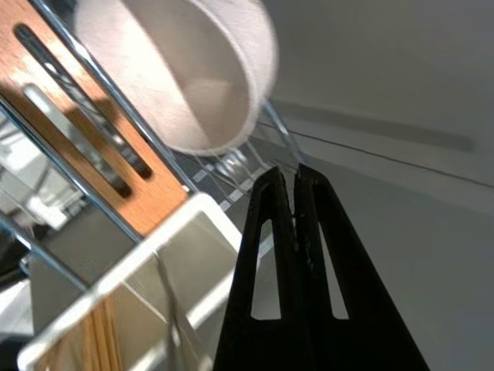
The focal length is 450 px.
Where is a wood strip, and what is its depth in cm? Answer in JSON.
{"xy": [154, 197], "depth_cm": 28.3}
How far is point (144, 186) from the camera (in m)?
0.278
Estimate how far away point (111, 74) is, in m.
0.267
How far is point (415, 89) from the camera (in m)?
0.378
